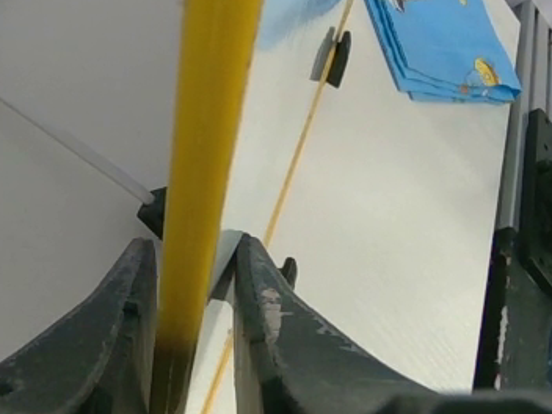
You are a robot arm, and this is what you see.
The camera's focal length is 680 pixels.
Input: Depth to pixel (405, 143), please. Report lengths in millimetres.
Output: Seen from the camera, pixel (405, 143) lies at a depth of 454 millimeters.
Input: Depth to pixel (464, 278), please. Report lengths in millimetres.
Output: The depth of pixel (464, 278) is 453 millimeters.
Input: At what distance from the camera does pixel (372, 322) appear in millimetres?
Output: Pixel (372, 322) lies at roughly 362 millimeters from the camera.
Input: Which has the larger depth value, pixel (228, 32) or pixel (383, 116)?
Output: Of pixel (228, 32) and pixel (383, 116), the more distant from the viewpoint is pixel (383, 116).
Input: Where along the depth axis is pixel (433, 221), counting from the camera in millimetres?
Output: The image puts pixel (433, 221) at a depth of 448 millimeters.
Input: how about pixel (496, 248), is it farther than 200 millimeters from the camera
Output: yes
